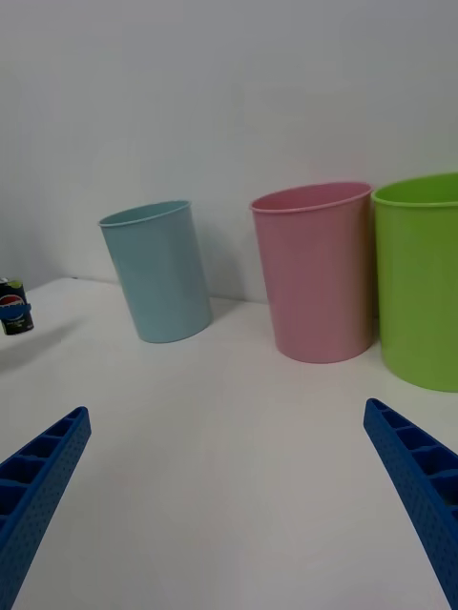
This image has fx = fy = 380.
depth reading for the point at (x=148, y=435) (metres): 0.460
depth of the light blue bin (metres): 0.594
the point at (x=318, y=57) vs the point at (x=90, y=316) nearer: point at (x=318, y=57)
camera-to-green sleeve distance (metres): No green sleeve visible.
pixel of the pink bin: (x=315, y=272)
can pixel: (x=14, y=307)
